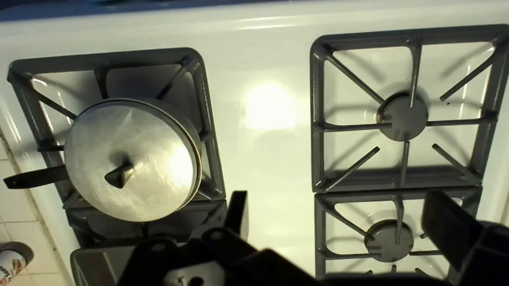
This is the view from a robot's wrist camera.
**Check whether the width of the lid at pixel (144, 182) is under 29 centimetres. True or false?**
true

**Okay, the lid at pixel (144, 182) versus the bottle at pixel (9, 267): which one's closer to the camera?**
The lid is closest.

